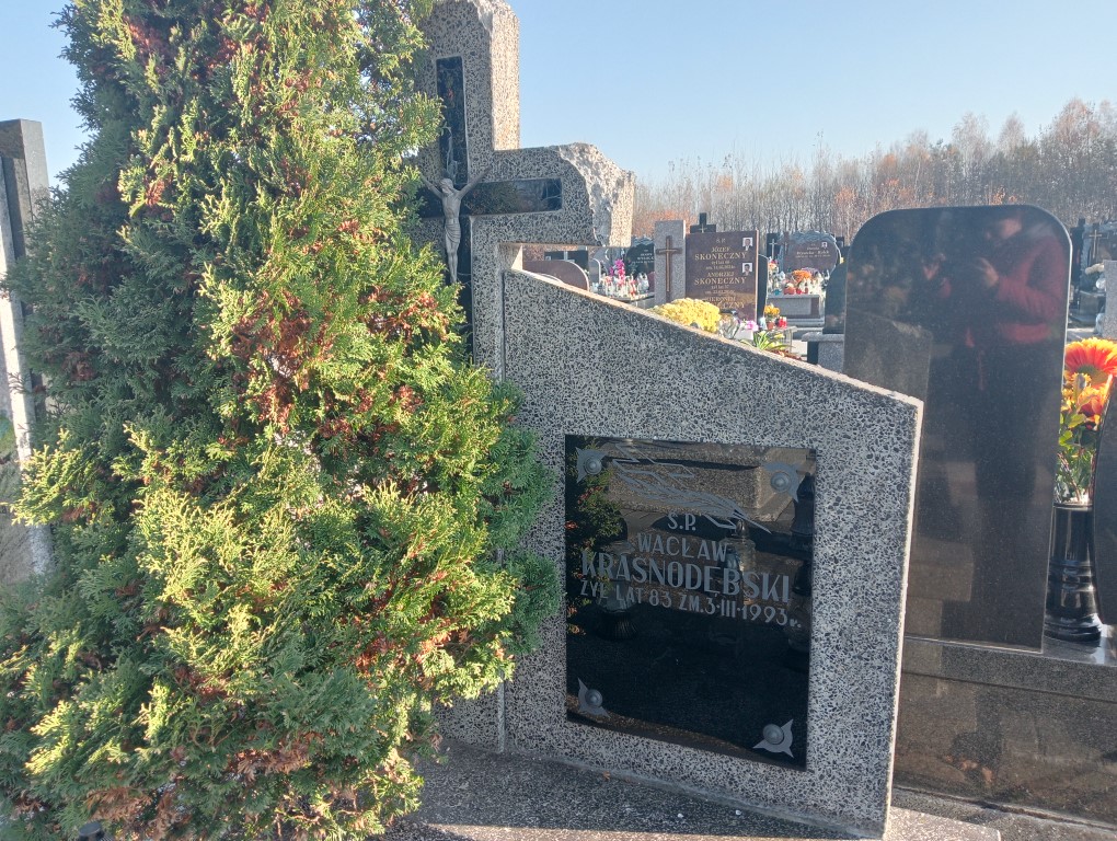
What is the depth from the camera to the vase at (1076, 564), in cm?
213.4
